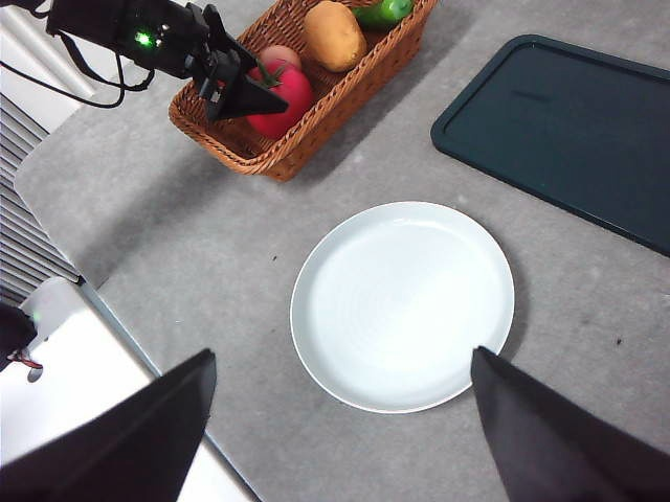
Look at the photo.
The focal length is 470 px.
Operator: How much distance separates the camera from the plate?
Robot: Maybe 39.5 cm.
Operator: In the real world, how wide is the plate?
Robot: Around 18.2 cm, I'd say.
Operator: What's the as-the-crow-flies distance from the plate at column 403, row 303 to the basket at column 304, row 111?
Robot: Approximately 23.1 cm.
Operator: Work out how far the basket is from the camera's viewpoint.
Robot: It's 49.1 cm away.
